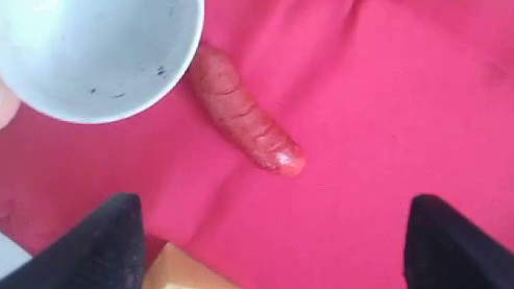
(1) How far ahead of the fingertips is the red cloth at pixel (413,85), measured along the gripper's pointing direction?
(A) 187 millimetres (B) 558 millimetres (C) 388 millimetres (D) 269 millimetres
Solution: A
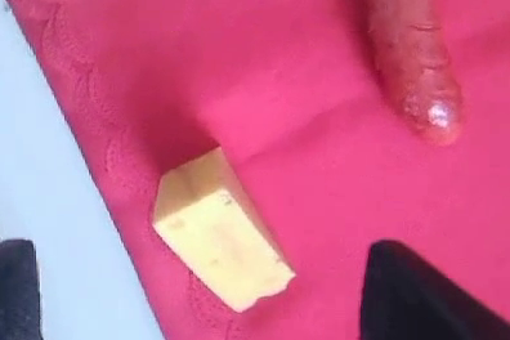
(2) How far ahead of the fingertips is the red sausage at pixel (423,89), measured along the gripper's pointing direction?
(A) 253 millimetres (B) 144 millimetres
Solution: B
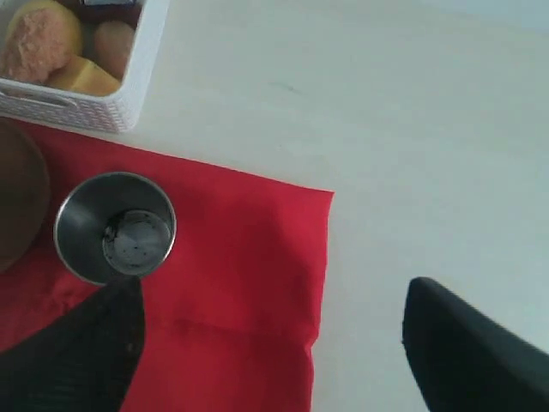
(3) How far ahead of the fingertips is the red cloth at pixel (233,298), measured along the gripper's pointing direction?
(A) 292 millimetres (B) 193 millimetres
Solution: B
